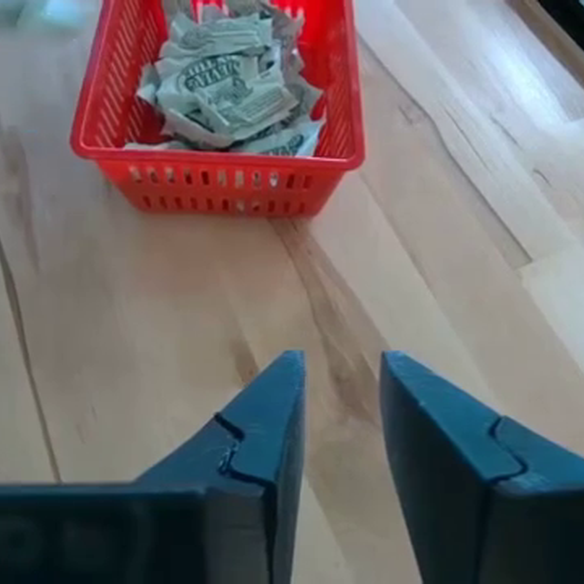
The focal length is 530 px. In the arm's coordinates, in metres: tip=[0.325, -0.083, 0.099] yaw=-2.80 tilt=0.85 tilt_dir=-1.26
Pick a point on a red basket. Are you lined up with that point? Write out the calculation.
Red basket: pixel (171, 180)
Spot straight below the gripper: (321, 470)
Error right in the picture: about -0.065 m
Error up in the picture: about 0.108 m
Picture right, in the arm's axes = (cos(yaw), sin(yaw)) = (cos(-2.80), sin(-2.80)) = (-0.942, -0.335)
Picture up, in the arm's axes = (-sin(yaw), cos(yaw)) = (0.335, -0.942)
Move = error right * picture right + error up * picture up = -0.065 * (-0.942, -0.335) + 0.108 * (0.335, -0.942) = (0.097, -0.080) m
Target = tip + move = (0.325, -0.083) + (0.097, -0.080) = (0.422, -0.163) m
Length of the move = sqrt(0.097^2 + (-0.080)^2) = 0.126 m
Lined up (within 0.02 m)? 0.126 >= 0.02, so no
